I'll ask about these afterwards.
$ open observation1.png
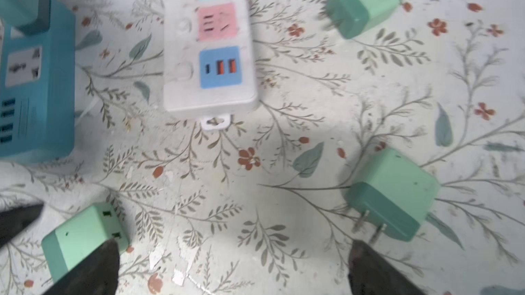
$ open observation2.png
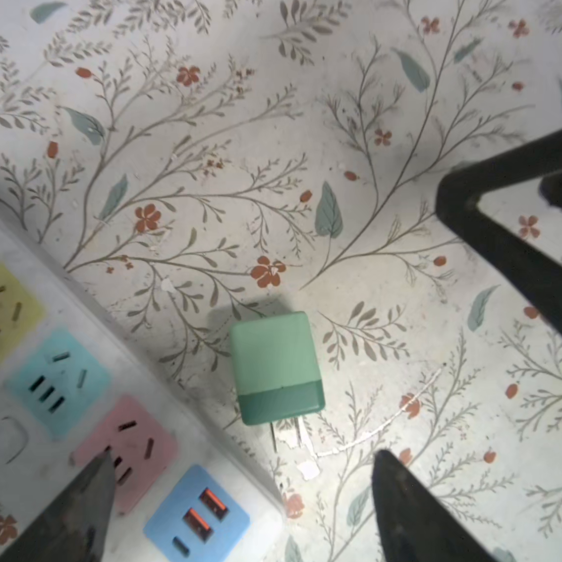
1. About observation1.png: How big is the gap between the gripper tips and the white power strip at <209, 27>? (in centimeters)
16.9
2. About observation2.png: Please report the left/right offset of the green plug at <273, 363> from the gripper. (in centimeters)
right 1.6
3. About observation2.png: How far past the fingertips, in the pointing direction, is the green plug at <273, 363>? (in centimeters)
6.4
